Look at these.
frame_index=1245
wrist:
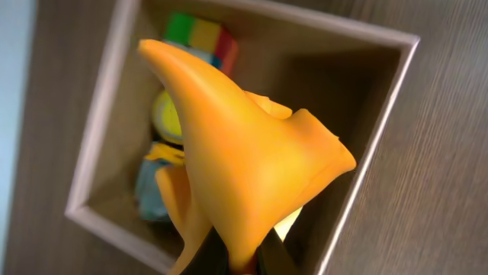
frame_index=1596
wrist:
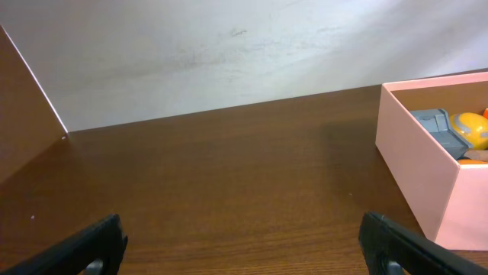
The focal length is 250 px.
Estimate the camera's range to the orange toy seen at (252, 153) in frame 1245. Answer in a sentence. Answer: The z-distance from the camera to the orange toy seen at (252, 153) in frame 1245 is 7.6cm.
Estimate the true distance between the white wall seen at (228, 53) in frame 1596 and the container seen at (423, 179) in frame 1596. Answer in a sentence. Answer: A string stretched from the white wall seen at (228, 53) in frame 1596 to the container seen at (423, 179) in frame 1596 would measure 45.0cm.
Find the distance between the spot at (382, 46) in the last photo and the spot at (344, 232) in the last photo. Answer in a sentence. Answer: Going straight from the spot at (382, 46) in the last photo to the spot at (344, 232) in the last photo covers 45.6cm.
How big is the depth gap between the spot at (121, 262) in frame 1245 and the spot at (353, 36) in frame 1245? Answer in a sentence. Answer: The camera's distance to the spot at (121, 262) in frame 1245 is greater than its distance to the spot at (353, 36) in frame 1245 by 16.9cm.
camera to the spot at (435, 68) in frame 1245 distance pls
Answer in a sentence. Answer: The depth at the spot at (435, 68) in frame 1245 is 21.0cm.
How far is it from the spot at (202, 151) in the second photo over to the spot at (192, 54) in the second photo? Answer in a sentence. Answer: From the spot at (202, 151) in the second photo to the spot at (192, 54) in the second photo it is 24.1cm.
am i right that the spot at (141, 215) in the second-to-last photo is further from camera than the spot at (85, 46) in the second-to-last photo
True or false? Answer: False.
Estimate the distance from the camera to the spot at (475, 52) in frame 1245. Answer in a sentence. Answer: The range from the camera to the spot at (475, 52) in frame 1245 is 20.2cm.
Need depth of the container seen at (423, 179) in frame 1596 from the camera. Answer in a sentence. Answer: The container seen at (423, 179) in frame 1596 appears at a camera distance of 25.4cm.
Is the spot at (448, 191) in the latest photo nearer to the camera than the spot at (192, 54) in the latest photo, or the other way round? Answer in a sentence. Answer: In the comparison between the spot at (192, 54) in the latest photo and the spot at (448, 191) in the latest photo, the closer to the camera is the spot at (448, 191) in the latest photo.
